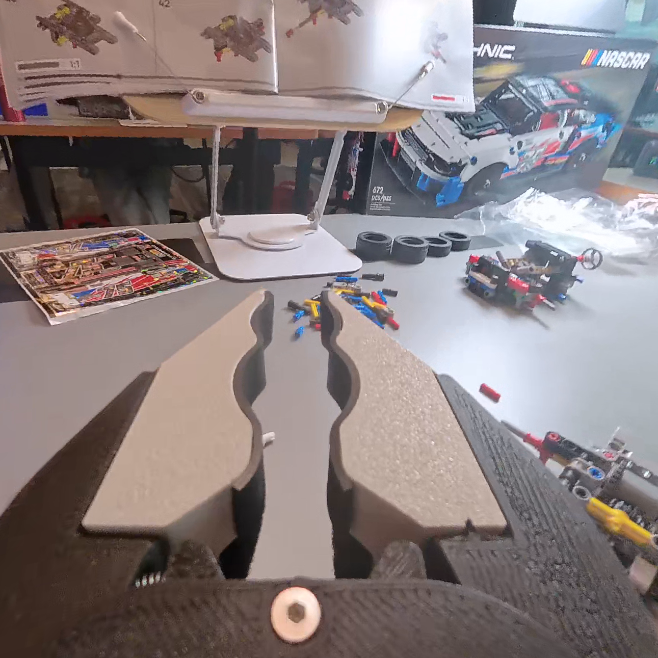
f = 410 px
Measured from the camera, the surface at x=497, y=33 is 58.0 cm away.
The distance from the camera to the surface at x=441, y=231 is 64.3 cm.
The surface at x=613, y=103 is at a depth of 64.6 cm.
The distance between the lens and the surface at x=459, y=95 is 50.1 cm.
